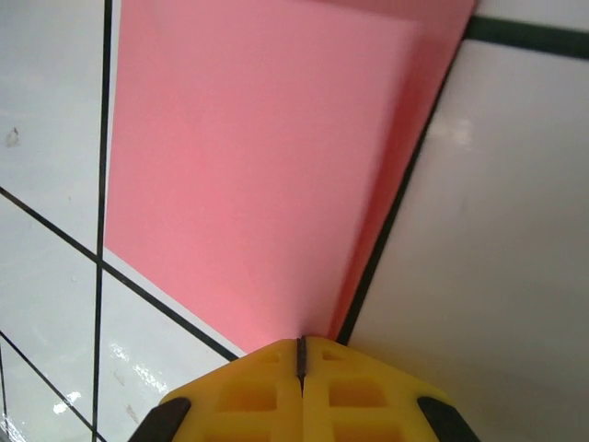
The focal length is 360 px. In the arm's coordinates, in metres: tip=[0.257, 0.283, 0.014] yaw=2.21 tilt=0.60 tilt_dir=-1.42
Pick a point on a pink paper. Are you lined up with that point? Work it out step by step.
Pink paper: at (254, 105)
Where the gripper would land if it went straight down: (312, 349)
Error right in the image ≈ -0.014 m
Error up in the image ≈ 0.064 m
Image right, in the arm's axes = (cos(yaw), sin(yaw)) = (cos(2.21), sin(2.21)) = (-0.597, 0.803)
Image up, in the arm's axes = (-sin(yaw), cos(yaw)) = (-0.803, -0.597)
Move = error right × image right + error up × image up = -0.014 × (-0.597, 0.803) + 0.064 × (-0.803, -0.597) = (-0.043, -0.049) m
New position = tip + move = (0.257, 0.283) + (-0.043, -0.049) = (0.214, 0.234) m
Length of the move = √((-0.043)² + (-0.049)²) = 0.065 m
Lined up (within 0.02 m)? 0.065 ≥ 0.02, so no
